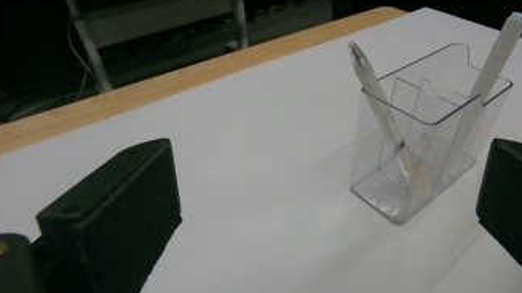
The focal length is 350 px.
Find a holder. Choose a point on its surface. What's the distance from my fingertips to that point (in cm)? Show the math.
Where the fingertips would meet: pixel (334, 176), depth ≈ 11.2 cm
Holder: pixel (427, 88), depth ≈ 29.9 cm
Forward = object depth - fingertip depth = 29.9 - 11.2 = 18.7 cm
Right of the fingertips ≈ 9.7 cm
Down from the fingertips ≈ -7.3 cm
Total distance = sqrt(forward^2 + right^2 + down^2) = sqrt(18.7^2 + 9.7^2 + (-7.3)^2) = 22.3 cm
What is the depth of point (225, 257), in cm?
26.5
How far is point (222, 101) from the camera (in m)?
0.43
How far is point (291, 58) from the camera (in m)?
0.51
